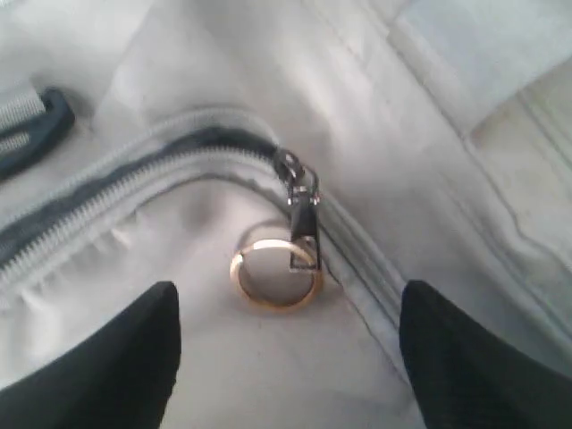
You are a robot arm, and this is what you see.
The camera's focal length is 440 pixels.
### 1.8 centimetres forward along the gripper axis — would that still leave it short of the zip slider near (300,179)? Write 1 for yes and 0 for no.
1

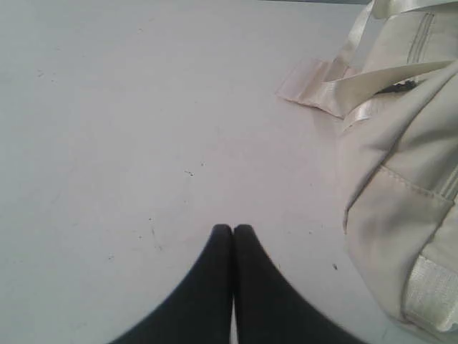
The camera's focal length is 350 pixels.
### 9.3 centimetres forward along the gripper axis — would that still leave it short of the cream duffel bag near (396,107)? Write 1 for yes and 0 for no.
1

